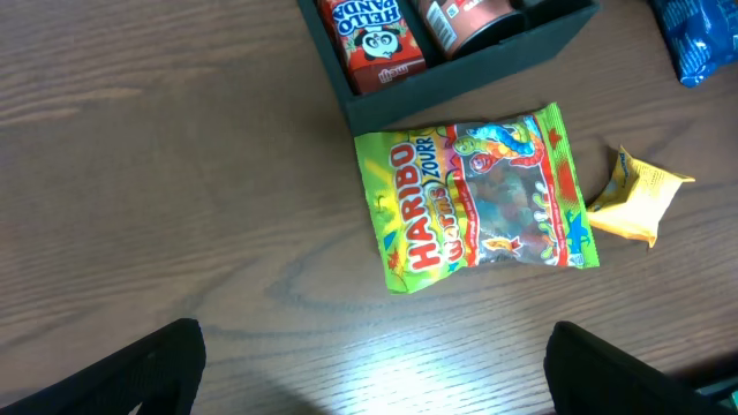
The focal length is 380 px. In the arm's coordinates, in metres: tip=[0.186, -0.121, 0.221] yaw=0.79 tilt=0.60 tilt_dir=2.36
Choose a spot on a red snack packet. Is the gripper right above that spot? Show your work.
Red snack packet: at (383, 57)
Spot straight below the gripper: (369, 284)
Offset right in the picture: about 0.008 m
Offset up in the picture: about 0.177 m
Picture right, in the arm's axes = (cos(yaw), sin(yaw)) = (cos(0.79), sin(0.79)) = (0.704, 0.710)
Picture up, in the arm's axes = (-sin(yaw), cos(yaw)) = (-0.710, 0.704)
Move = offset right * picture right + offset up * picture up = 0.008 * (0.704, 0.710) + 0.177 * (-0.710, 0.704) = (-0.120, 0.130) m
New position = tip + move = (0.186, -0.121) + (-0.120, 0.130) = (0.066, 0.009) m
Distance to move = sqrt((-0.120)^2 + 0.130^2) = 0.177 m
Lined up (within 0.02 m)? 0.177 >= 0.02, so no
